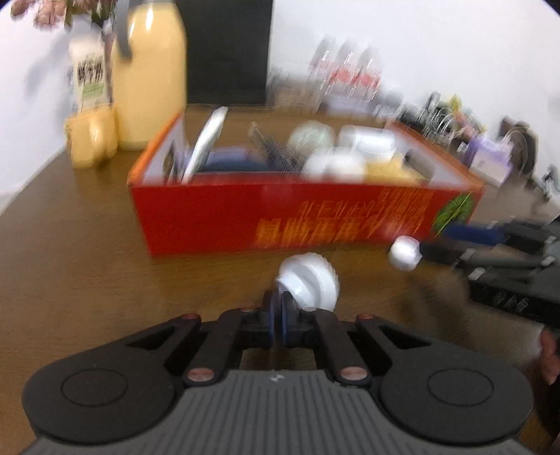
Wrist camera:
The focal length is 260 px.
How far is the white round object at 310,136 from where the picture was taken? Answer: 30.1 cm
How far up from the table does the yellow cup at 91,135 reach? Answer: 7.5 cm
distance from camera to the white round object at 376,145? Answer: 25.0 cm
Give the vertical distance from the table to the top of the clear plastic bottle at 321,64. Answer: 20.8 cm
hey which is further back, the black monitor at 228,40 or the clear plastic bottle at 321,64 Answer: the clear plastic bottle
